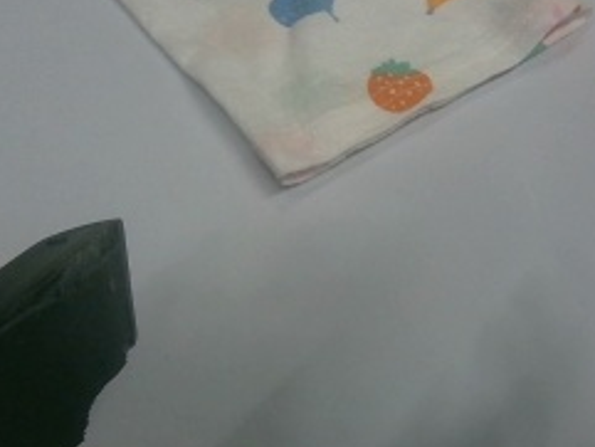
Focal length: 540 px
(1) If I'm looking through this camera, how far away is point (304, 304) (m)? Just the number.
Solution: 0.141
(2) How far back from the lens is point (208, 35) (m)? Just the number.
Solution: 0.203
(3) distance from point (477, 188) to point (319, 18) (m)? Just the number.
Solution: 0.096
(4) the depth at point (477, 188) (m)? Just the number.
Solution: 0.163
